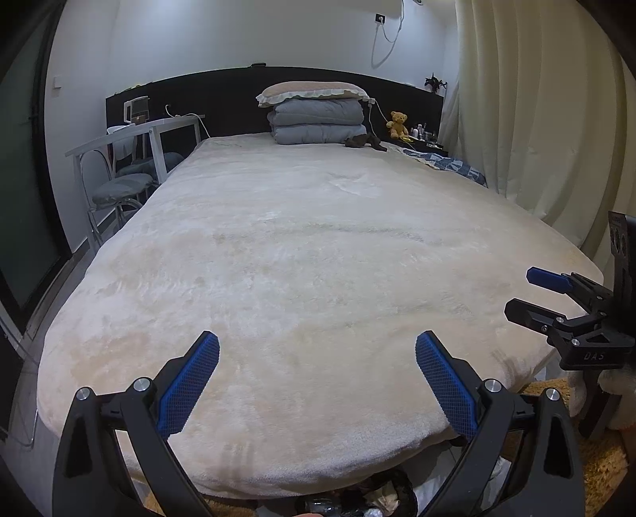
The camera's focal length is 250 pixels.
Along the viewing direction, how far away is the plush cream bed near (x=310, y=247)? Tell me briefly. Around 39.0 centimeters.
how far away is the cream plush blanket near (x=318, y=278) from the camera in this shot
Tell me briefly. I'd say 33.7 centimeters.
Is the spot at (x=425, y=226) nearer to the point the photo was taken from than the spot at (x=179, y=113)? Yep
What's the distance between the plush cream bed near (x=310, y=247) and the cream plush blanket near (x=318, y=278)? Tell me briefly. Somewhere around 7.2 centimeters.
